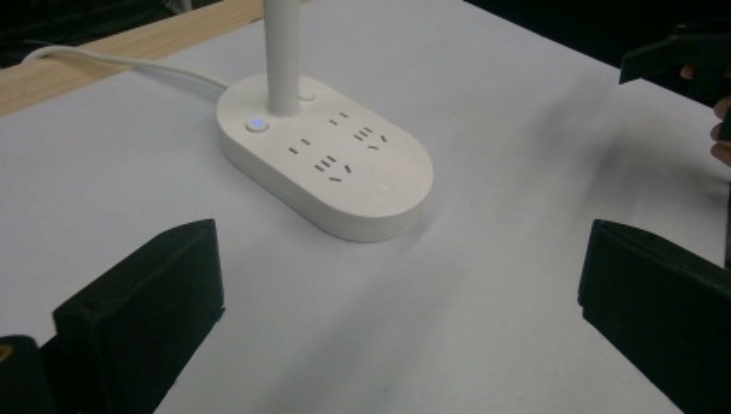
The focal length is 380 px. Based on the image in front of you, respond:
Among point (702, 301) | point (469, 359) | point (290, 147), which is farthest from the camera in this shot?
point (290, 147)

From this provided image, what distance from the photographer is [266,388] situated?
195mm

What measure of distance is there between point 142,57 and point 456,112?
1.089ft

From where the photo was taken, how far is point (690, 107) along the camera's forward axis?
17.34 inches

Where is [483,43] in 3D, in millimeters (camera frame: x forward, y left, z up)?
(471, -149, 207)

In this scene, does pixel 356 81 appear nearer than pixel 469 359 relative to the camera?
No

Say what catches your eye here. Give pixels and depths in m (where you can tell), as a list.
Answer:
- thin stem [280, 52]: 0.245 m
- small round button [256, 125]: 0.271 m
- white cord [128, 62]

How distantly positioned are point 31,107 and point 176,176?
5.57 inches

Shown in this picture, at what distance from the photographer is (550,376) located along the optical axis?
0.219 meters

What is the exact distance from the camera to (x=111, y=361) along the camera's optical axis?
5.6 cm

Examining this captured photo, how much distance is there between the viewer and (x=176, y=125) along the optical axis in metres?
0.307

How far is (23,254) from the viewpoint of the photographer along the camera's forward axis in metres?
0.222

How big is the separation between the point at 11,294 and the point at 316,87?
0.792ft

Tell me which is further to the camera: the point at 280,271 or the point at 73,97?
the point at 73,97

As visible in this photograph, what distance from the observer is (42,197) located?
247mm

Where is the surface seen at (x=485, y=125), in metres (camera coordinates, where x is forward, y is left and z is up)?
(0.365, -0.117, 0.080)

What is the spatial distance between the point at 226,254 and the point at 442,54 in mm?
342

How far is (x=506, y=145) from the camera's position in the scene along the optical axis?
1.148ft
